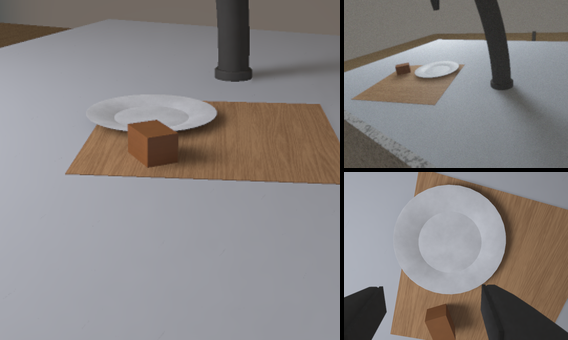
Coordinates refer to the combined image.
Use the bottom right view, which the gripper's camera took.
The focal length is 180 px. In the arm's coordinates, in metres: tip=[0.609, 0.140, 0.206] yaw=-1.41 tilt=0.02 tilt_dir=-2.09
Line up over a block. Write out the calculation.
Block: at (440, 323)
Spot straight below the gripper: (443, 221)
Offset right in the picture ≈ -0.012 m
Offset up in the picture ≈ -0.226 m
Picture right, in the arm's axes = (cos(yaw), sin(yaw)) = (cos(-1.41), sin(-1.41)) = (0.160, -0.987)
Picture up, in the arm's axes = (-sin(yaw), cos(yaw)) = (0.987, 0.160)
Move = offset right * picture right + offset up * picture up = -0.012 * (0.160, -0.987) + (-0.226) * (0.987, 0.160) = (-0.225, -0.024) m
Target = tip + move = (0.609, 0.140) + (-0.225, -0.024) = (0.384, 0.116) m
Distance to move = sqrt((-0.225)^2 + (-0.024)^2) = 0.226 m
Lined up before moving (within 0.02 m)? 0.226 >= 0.02, so no
